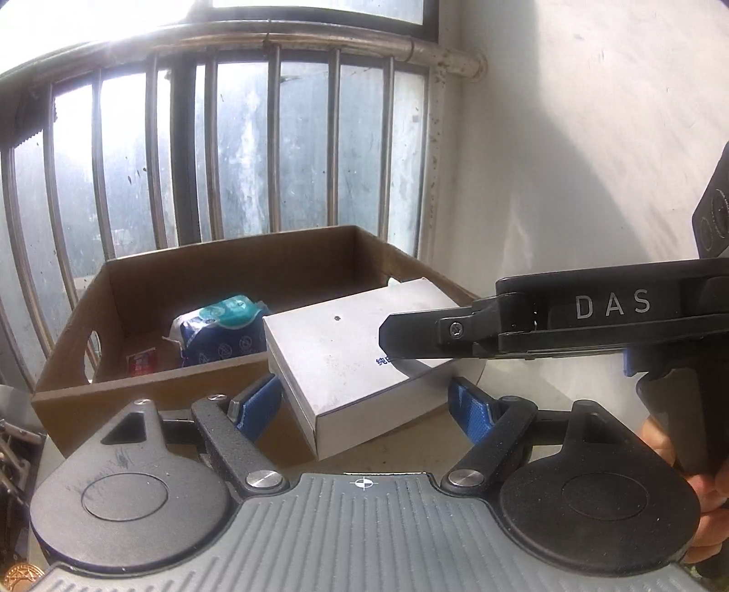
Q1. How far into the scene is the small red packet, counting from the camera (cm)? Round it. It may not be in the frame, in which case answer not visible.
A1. 35

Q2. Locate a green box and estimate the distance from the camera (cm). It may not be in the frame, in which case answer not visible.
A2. not visible

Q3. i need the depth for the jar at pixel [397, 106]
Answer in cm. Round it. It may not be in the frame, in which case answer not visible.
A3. not visible

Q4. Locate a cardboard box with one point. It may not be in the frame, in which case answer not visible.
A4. [191, 387]

